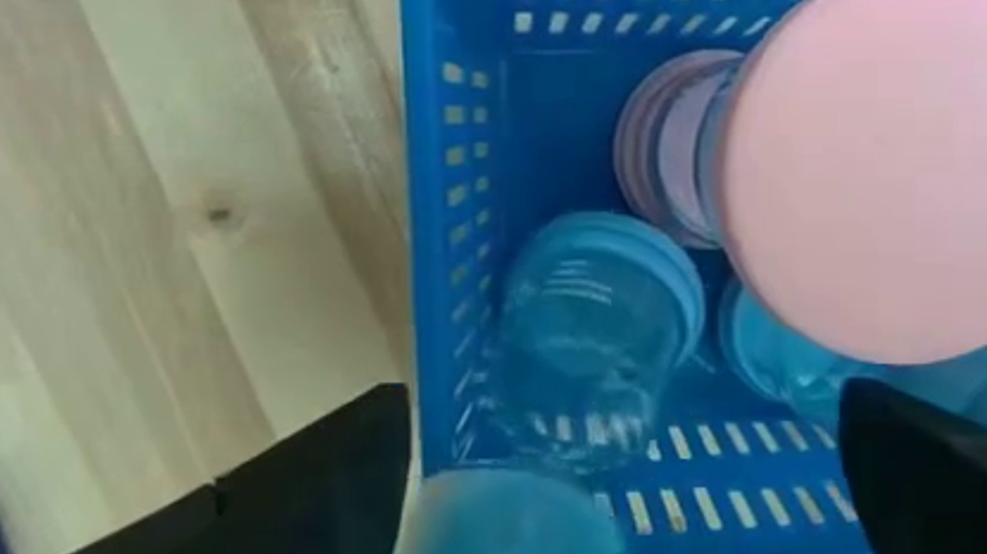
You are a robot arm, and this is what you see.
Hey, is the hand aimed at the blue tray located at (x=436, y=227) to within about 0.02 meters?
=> Nope
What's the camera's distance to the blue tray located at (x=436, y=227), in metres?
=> 0.116
